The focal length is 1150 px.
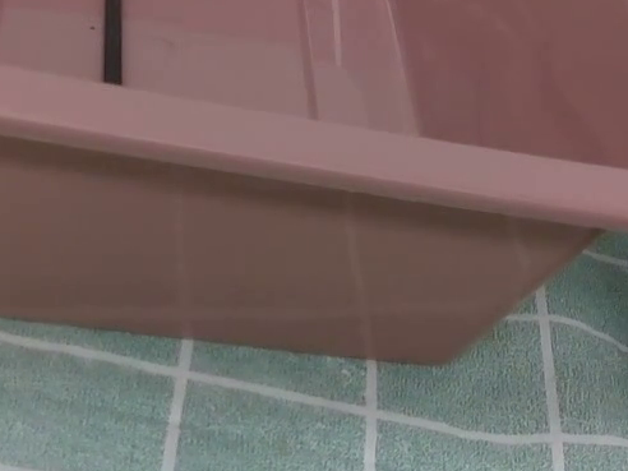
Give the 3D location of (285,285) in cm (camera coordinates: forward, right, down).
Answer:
(25.9, -0.6, 1.1)

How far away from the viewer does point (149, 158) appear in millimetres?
217

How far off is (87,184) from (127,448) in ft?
0.215

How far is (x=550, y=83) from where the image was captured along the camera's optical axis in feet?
1.024

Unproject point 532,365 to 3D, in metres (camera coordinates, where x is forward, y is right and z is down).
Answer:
(0.311, 0.059, 0.035)

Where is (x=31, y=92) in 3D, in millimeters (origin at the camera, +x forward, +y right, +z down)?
(193, -47, -24)

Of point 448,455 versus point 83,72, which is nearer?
point 448,455

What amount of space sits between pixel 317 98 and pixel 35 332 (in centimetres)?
13.8

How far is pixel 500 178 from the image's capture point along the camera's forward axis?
217 mm

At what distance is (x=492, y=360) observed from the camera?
308 mm

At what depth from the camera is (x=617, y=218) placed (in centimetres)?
22.4

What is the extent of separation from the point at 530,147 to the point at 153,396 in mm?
123

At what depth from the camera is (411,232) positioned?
241 millimetres

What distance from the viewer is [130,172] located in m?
0.220

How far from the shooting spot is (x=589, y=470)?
290 millimetres

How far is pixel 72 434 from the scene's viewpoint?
25.3cm

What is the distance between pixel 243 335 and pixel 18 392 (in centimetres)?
5.5

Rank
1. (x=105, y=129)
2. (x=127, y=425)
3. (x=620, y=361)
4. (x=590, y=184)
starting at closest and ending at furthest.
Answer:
(x=105, y=129)
(x=590, y=184)
(x=127, y=425)
(x=620, y=361)

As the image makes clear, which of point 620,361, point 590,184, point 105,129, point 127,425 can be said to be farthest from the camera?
point 620,361

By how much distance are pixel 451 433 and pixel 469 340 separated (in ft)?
0.078

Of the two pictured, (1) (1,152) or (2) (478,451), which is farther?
(2) (478,451)

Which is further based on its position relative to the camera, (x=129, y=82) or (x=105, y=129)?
(x=129, y=82)

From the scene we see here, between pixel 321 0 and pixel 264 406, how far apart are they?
0.620 feet
